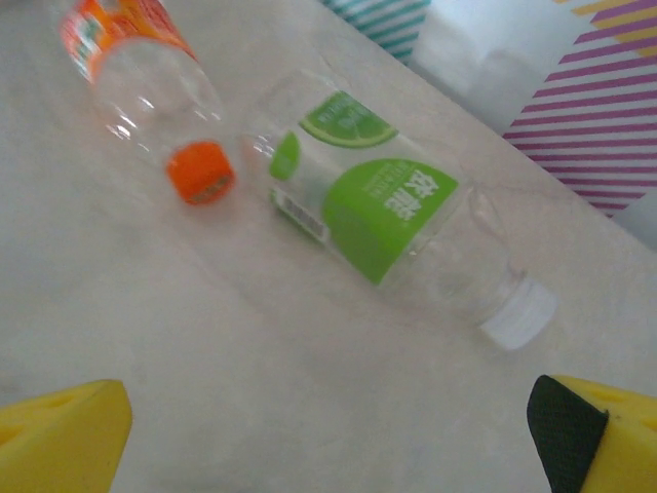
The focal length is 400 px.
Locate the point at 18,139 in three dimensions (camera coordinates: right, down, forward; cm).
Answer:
(-17.0, -6.1, 22.3)

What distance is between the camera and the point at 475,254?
0.575ft

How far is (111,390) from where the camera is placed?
87 millimetres

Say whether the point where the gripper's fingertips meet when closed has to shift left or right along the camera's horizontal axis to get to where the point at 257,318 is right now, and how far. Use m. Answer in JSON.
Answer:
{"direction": "left", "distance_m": 0.034}

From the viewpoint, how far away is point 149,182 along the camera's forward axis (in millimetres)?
221

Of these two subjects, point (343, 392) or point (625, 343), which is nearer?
point (343, 392)

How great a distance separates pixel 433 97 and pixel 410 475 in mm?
231

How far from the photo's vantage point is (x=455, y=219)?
172mm

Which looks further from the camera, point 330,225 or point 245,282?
point 245,282

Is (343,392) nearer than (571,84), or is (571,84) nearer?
(343,392)

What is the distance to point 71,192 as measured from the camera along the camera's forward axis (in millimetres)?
213

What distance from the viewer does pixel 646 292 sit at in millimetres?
230

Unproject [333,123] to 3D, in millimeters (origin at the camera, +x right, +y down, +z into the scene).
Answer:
(4, -55, 180)

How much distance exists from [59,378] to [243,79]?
19.9cm

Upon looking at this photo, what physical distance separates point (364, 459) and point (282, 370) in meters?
0.053

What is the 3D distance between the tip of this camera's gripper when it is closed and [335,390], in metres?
0.098

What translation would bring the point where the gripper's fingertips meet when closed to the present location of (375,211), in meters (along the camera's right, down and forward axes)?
(0.020, -0.050, 0.074)

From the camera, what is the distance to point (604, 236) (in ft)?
0.800

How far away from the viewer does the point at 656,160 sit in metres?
0.222

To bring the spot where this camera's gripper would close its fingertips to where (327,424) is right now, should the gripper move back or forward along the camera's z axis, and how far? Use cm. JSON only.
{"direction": "forward", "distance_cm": 8.7}

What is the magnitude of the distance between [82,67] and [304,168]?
0.421 feet

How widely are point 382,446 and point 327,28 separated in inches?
10.91

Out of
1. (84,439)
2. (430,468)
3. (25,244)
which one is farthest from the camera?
(25,244)

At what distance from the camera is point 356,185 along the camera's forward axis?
17.0cm

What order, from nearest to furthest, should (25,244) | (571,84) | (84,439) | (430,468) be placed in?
(84,439) → (430,468) → (25,244) → (571,84)

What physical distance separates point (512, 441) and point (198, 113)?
0.219 m

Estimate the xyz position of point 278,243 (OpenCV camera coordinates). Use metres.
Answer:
(-0.024, -0.002, 0.215)
